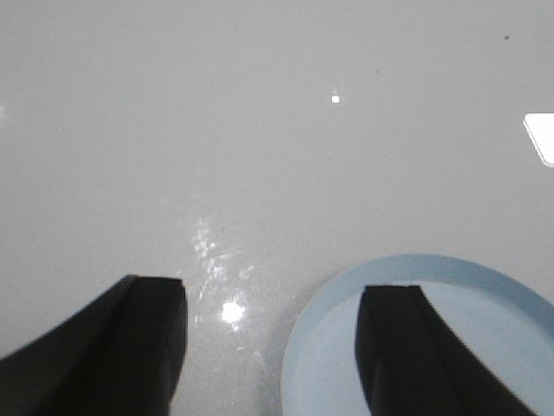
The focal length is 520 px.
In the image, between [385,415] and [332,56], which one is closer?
[385,415]

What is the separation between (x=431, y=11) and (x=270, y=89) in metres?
0.242

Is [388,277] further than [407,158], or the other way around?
[407,158]

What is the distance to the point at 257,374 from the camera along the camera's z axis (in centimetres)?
31.1

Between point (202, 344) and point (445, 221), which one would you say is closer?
point (202, 344)

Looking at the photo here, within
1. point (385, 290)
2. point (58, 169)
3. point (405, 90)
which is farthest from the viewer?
point (405, 90)

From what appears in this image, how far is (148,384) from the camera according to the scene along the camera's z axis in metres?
0.082

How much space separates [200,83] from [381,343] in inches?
17.63

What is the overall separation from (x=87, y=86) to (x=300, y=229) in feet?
0.875

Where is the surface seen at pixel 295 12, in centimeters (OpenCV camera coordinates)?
(2.1, -22.7, 59.9)

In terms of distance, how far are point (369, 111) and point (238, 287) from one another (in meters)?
0.221

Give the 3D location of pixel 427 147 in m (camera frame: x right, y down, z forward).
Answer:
(0.130, -0.052, 0.445)

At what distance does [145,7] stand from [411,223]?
41.3cm

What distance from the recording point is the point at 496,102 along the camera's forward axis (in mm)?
488

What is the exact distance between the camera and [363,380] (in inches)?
4.15

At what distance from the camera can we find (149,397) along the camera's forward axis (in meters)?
0.080

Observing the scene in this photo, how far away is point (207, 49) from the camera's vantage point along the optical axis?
1.791 feet

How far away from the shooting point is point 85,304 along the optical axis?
1.121 ft

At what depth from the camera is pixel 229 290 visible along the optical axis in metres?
0.349

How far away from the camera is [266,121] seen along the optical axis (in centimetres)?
46.7

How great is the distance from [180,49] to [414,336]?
1.659 ft

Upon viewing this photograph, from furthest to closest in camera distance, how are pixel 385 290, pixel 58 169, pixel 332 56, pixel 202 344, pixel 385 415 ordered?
pixel 332 56 → pixel 58 169 → pixel 202 344 → pixel 385 290 → pixel 385 415

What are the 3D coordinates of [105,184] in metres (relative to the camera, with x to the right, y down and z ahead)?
(-0.136, -0.019, 0.413)
